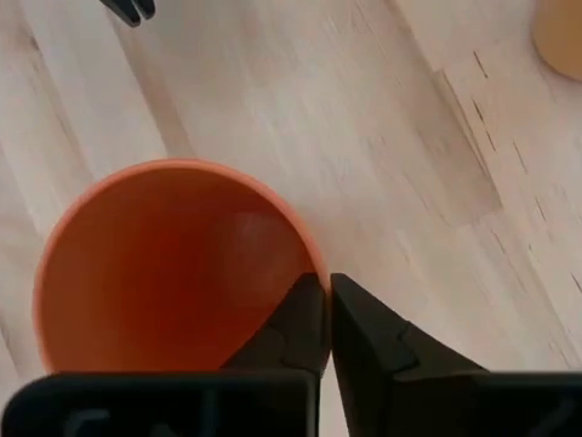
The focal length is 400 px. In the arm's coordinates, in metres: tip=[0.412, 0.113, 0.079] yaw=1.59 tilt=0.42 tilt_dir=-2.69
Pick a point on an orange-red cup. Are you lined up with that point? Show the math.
Orange-red cup: pixel (181, 249)
Spot straight below the gripper: (346, 261)
Gap right in the picture ~ -0.063 m
Gap up in the picture ~ 0.007 m
Picture right, in the arm's axes = (cos(yaw), sin(yaw)) = (cos(1.59), sin(1.59)) = (-0.019, 1.000)
Picture up, in the arm's axes = (-sin(yaw), cos(yaw)) = (-1.000, -0.019)
Move = gap right * picture right + gap up * picture up = -0.063 * (-0.019, 1.000) + 0.007 * (-1.000, -0.019) = (-0.006, -0.063) m
Target = tip + move = (0.412, 0.113) + (-0.006, -0.063) = (0.406, 0.050) m
Distance to move = sqrt((-0.006)**2 + (-0.063)**2) = 0.063 m
Lined up (within 0.02 m)? 0.063 >= 0.02, so no
